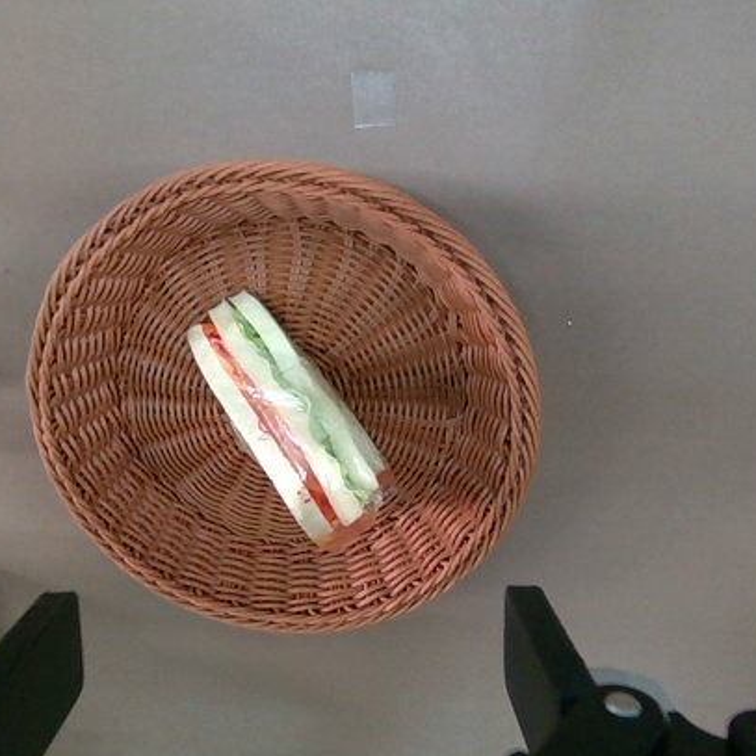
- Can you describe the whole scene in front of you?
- I'm looking down at a round, brown woven basket on a grey surface, with a sandwich in clear wrapping lying diagonally inside it. A small, pale, shiny rectangle that looks like tape is on the surface above the basket. The black fingers of my gripper are visible at the lower left and lower right.
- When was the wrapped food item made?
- I can't tell from the photo when it was made.
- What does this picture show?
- It shows a wrapped sandwich lying in a round brown woven basket on a plain grey surface, with dark gripper parts at the bottom corners.
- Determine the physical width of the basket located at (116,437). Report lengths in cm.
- 29.6 centimeters
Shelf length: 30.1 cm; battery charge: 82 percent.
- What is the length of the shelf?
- The shelf is 30.1 cm long.
